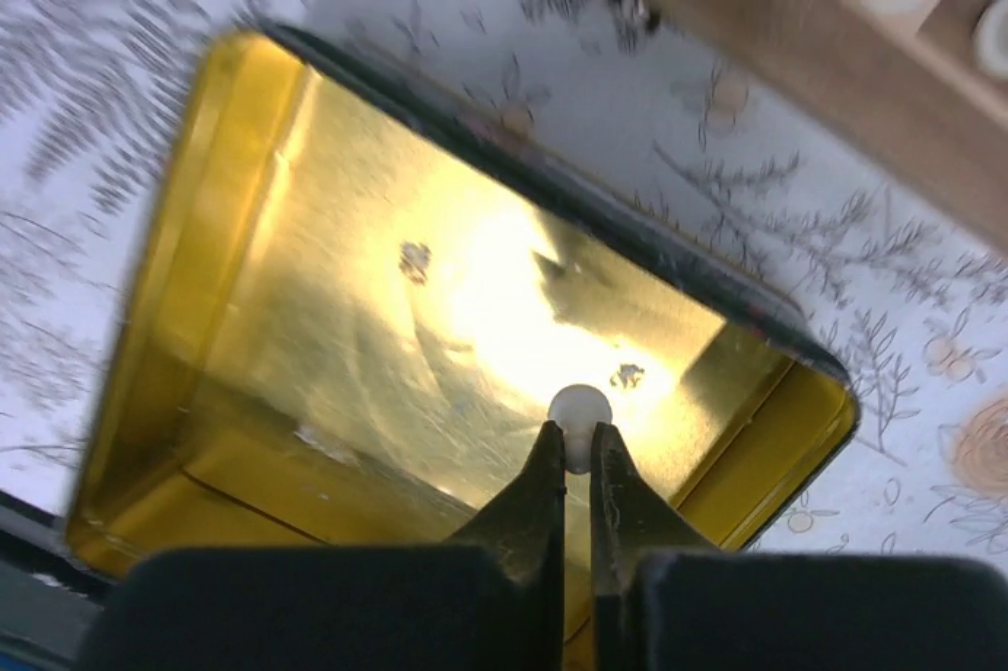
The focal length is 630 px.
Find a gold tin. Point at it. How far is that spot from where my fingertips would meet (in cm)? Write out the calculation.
Where the fingertips would meet: pixel (583, 435), depth ≈ 14.9 cm
Gold tin: pixel (388, 283), depth ≈ 20.1 cm
Ahead = object depth - fingertip depth = 20.1 - 14.9 = 5.2 cm
Right of the fingertips ≈ -6.2 cm
Down from the fingertips ≈ -4.2 cm
Total distance = √(ahead² + right² + down²) = √(5.2² + (-6.2)² + (-4.2)²) = 9.1 cm
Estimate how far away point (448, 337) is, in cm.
20.7
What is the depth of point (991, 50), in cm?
14.1
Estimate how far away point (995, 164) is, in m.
0.156
